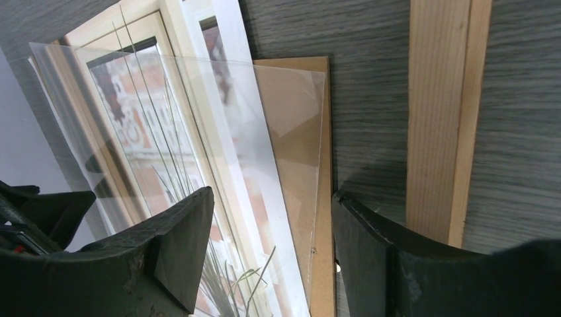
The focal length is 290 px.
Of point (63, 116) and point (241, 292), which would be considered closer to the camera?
point (241, 292)

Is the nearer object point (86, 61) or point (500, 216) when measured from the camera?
point (500, 216)

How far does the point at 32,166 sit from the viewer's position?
0.445 meters

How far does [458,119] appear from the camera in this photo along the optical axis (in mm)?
104

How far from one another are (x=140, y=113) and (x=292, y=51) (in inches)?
5.51

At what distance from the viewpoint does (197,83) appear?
0.548ft

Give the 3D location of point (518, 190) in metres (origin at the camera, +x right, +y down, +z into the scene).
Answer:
(0.088, 0.010, 0.102)

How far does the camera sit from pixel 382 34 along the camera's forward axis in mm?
106

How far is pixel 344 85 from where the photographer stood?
12.3 cm

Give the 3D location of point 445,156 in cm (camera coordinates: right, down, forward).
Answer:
(6.6, -0.2, 11.1)

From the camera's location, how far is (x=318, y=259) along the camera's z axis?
0.174m

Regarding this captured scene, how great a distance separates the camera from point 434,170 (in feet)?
0.380

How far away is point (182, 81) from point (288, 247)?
4.87 inches

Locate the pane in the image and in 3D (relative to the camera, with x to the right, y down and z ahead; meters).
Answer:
[278, 112], at (0.001, -0.025, 0.146)

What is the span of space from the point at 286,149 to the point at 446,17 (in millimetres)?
88

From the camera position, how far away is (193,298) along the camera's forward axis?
0.115 meters

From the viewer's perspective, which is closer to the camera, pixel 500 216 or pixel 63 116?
pixel 500 216

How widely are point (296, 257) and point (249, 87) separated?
0.111 m
